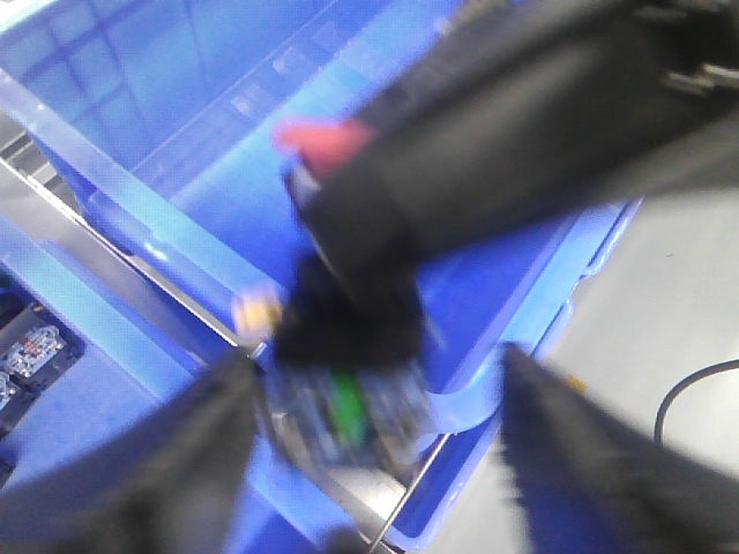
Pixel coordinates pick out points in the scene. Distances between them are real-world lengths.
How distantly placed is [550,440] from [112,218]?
0.251 metres

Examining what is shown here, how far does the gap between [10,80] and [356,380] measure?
26.8 cm

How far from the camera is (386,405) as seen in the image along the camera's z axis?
12.5cm

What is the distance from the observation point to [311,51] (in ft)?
1.715

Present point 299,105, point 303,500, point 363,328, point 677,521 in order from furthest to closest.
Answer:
point 299,105, point 303,500, point 363,328, point 677,521

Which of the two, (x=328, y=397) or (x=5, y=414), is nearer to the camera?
(x=328, y=397)

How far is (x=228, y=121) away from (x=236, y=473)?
16.44 inches

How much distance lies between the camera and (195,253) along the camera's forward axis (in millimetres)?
253

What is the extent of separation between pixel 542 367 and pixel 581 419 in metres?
0.018

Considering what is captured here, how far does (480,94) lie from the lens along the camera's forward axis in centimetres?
8.3

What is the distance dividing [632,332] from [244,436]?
1304 millimetres

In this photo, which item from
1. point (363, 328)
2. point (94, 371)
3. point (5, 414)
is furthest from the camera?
point (94, 371)

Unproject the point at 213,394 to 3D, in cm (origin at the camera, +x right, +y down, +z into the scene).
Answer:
(-2.6, 2.4, 9.3)

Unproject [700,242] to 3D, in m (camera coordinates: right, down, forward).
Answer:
(0.782, -0.019, 1.354)

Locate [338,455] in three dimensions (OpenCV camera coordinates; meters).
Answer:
(-0.007, 0.046, 0.127)

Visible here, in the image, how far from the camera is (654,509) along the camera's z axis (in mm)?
67

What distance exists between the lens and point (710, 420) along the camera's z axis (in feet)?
3.743

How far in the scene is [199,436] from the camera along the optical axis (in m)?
0.082

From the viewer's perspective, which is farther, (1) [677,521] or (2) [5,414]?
(2) [5,414]

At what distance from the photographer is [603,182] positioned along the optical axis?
0.288 feet

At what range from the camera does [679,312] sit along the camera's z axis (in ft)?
4.176

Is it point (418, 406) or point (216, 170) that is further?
point (216, 170)

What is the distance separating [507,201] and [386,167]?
0.019 meters
